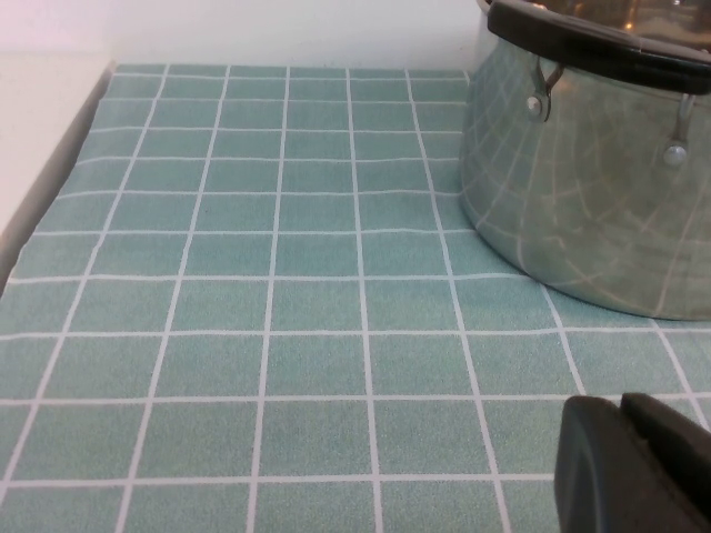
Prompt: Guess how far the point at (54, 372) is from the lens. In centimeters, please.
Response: Maybe 31.9 cm.

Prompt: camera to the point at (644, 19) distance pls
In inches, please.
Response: The camera is 17.9 in from the point at (644, 19).

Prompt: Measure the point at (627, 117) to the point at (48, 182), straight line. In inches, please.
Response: Estimated: 14.1 in.

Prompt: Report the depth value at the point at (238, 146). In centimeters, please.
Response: The camera is 48.5 cm from the point at (238, 146).

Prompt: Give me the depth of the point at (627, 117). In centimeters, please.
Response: I'd estimate 28.4 cm.

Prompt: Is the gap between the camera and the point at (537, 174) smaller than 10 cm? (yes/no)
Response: No

